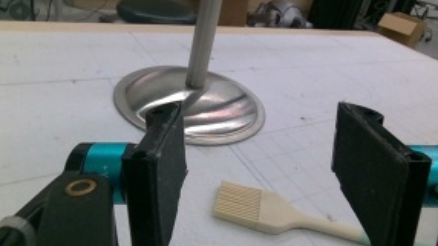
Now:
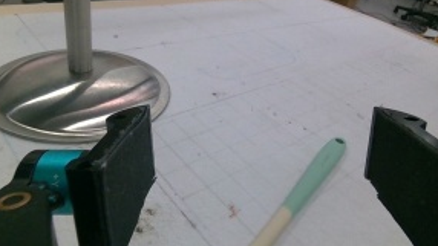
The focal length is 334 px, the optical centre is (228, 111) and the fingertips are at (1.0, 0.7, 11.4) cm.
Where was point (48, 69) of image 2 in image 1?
[164, 79]
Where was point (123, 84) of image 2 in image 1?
[221, 98]
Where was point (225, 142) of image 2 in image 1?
[317, 162]
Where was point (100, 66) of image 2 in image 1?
[208, 82]
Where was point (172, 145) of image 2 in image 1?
[272, 158]
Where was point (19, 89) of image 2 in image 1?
[143, 93]
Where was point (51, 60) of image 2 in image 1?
[166, 73]
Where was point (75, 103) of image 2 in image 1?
[189, 110]
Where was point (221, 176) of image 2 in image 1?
[316, 189]
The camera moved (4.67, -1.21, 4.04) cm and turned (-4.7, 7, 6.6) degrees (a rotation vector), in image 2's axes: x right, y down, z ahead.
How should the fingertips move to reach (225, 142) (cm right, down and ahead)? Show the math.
Match in image 1: (317, 162)
Lens distortion: small
Corrected for the turn = (317, 162) rotated by (4.7, -7, -6.6) degrees = (278, 125)
Parallax in x = 278 - 225 = 53 px
Pixels from centre = 278 - 228 = 50 px
Depth = (focal length · move right - pixels from centre · move ahead) / parallax = (334 · 4.67 - 50 · 4.04) / 53 = (1559.78 - 202) / 53 = 1357.78 / 53 = 25.6 cm
Right of the camera = (x - centre x) · depth / focal length = (225 - 228) · 25.6 / 334 = -0.2 cm
Down from the camera = (y - centre y) · depth / focal length = (142 - 111) · 25.6 / 334 = 2.4 cm
From the fingertips = (right, down, depth) - fingertips = (-0.2, 2.4, 25.6) - (1.0, 0.7, 11.4) = (-1.2, 1.7, 14.2) cm
Between the fingers? no
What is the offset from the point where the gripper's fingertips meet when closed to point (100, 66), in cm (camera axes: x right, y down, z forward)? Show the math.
Match in image 1: (208, 82)
Lens distortion: small
Corrected for the turn = (208, 82) rotated by (4.7, -7, -6.6) degrees = (161, 58)
Parallax in x = 161 - 100 = 61 px
Pixels from centre = 161 - 228 = -67 px
Depth = (focal length · move right - pixels from centre · move ahead) / parallax = (334 · 4.67 - (-67) · 4.04) / 61 = (1559.78 - (-270.68)) / 61 = 1830.46 / 61 = 30.0 cm
Right of the camera = (x - centre x) · depth / focal length = (100 - 228) · 30.0 / 334 = -11.5 cm
Down from the camera = (y - centre y) · depth / focal length = (66 - 111) · 30.0 / 334 = -4.0 cm
From the fingertips = (right, down, depth) - fingertips = (-11.5, -4.0, 30.0) - (1.0, 0.7, 11.4) = (-12.5, -4.7, 18.6) cm
Between the fingers? no
